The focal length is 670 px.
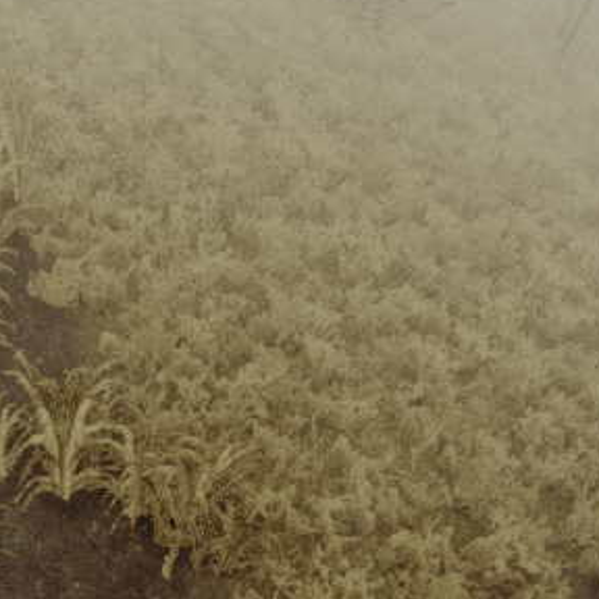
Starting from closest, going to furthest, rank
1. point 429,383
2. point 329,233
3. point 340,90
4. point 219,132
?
1. point 429,383
2. point 329,233
3. point 219,132
4. point 340,90

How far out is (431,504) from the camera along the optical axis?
6.53m

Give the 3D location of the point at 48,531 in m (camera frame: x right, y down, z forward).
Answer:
(-2.10, 1.90, 5.58)

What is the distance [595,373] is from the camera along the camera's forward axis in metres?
7.78

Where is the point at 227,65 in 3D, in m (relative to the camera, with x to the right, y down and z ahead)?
(-1.24, -4.00, 10.96)

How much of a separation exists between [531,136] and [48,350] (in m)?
8.58

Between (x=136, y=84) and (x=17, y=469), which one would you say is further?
(x=136, y=84)

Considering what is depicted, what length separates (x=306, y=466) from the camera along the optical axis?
21.6 ft

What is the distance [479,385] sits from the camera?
25.1ft

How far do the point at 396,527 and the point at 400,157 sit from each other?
214 inches

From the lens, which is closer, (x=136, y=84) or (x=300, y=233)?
(x=300, y=233)

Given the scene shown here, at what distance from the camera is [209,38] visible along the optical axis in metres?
11.3

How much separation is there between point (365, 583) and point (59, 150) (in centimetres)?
577

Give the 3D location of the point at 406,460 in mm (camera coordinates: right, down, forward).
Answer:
(1055, 1587, 6913)

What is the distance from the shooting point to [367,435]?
275 inches

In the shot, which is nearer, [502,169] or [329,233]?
[329,233]

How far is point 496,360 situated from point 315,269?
2368 mm

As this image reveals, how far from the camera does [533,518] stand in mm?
6868

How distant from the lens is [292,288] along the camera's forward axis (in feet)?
26.4

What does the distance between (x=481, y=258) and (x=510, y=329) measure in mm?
1020

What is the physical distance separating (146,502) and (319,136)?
20.5ft

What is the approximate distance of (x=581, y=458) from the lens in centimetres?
751

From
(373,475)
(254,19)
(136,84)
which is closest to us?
(373,475)
